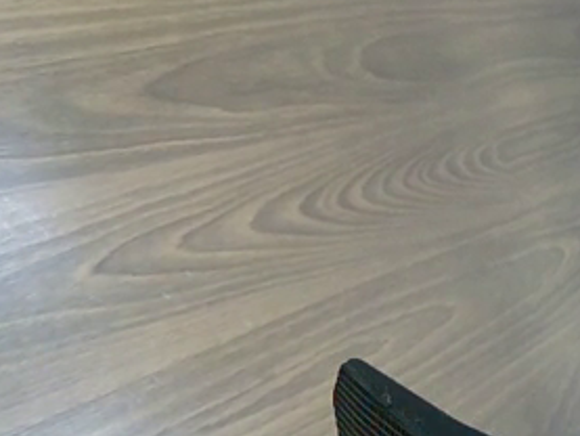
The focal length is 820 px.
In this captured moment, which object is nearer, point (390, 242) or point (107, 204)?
point (107, 204)

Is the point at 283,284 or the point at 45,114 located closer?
the point at 45,114

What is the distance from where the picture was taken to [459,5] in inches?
22.20

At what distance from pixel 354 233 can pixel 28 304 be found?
19.5cm

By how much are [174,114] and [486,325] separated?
0.243m

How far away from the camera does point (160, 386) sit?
1.026 ft

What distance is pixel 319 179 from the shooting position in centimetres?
41.6

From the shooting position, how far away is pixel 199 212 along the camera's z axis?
13.79 inches

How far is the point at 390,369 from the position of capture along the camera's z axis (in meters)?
0.422

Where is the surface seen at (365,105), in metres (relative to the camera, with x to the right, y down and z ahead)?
(0.039, -0.060, 0.459)

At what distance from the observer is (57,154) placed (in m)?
0.303

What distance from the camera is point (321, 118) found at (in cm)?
42.8

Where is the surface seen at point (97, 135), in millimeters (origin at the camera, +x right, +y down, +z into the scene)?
(-76, -33, 319)

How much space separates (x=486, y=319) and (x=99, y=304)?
10.74 inches

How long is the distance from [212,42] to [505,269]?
9.81 inches

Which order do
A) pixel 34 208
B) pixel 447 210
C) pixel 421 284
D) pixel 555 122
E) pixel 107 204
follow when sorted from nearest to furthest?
pixel 34 208
pixel 107 204
pixel 421 284
pixel 447 210
pixel 555 122

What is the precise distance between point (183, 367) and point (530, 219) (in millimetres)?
321

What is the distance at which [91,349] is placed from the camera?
0.293 meters

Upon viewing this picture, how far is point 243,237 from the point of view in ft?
1.203

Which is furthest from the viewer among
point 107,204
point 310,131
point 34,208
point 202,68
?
point 310,131

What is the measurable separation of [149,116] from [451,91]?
0.811ft

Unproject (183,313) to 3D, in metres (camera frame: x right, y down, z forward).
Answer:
(-0.043, 0.039, 0.330)

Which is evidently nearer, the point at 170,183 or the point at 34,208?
the point at 34,208
